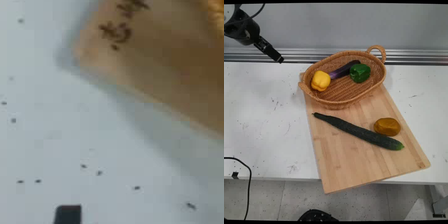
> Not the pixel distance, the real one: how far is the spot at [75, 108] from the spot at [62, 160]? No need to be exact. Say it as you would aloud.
Three centimetres.
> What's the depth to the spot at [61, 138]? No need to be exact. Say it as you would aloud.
Forty-one centimetres.
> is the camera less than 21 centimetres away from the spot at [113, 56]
No.
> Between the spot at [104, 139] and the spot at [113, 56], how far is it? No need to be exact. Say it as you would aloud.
Five centimetres.
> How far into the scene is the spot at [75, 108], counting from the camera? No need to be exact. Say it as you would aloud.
Forty-one centimetres.
